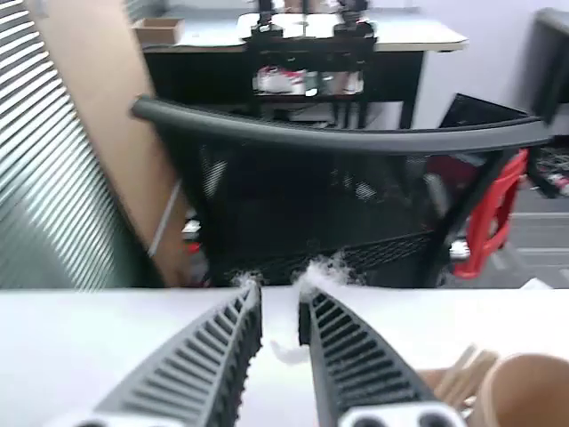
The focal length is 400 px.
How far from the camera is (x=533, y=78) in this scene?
221.3 centimetres

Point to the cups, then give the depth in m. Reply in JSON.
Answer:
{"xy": [524, 392], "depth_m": 0.239}

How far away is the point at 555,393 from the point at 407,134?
30.3 centimetres

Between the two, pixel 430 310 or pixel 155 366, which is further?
pixel 430 310

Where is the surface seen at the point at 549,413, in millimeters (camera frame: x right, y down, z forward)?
(158, 118, 238)

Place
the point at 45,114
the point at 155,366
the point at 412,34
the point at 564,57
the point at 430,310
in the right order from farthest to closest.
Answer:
the point at 564,57
the point at 412,34
the point at 45,114
the point at 430,310
the point at 155,366

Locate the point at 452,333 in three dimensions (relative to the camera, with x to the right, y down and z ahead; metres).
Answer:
(0.180, 0.126, 0.432)

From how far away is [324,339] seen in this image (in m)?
0.10

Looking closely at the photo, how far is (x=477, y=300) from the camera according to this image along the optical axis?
46.6 centimetres

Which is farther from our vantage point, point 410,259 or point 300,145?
point 410,259

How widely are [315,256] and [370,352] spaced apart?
0.61m

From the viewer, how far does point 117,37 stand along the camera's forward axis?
1.13 m

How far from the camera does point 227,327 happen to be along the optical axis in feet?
0.34

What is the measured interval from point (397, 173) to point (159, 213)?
0.97m

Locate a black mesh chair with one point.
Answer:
(338, 197)

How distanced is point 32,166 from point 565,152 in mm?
2479

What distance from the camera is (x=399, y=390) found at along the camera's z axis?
0.272ft

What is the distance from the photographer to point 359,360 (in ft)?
0.30

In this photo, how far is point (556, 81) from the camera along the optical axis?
2035mm
